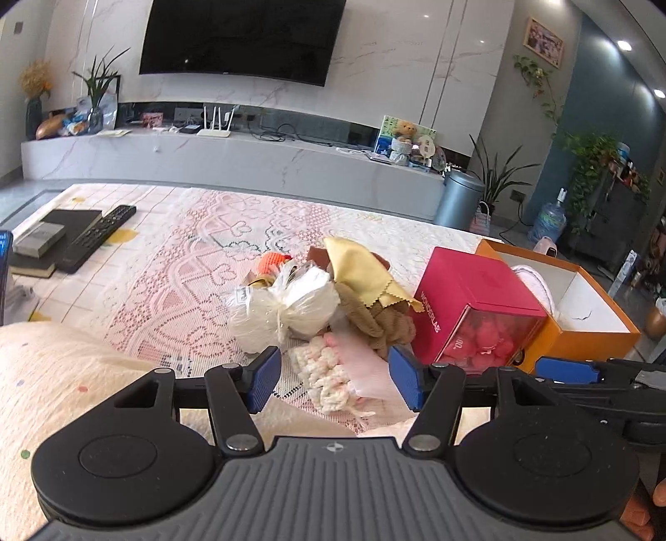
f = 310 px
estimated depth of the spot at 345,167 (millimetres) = 1747
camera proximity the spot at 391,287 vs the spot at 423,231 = spot at 391,287
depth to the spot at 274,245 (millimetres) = 502
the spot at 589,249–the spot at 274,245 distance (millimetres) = 3125
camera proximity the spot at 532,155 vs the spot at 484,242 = spot at 484,242
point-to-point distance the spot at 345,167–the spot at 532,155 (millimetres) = 1615
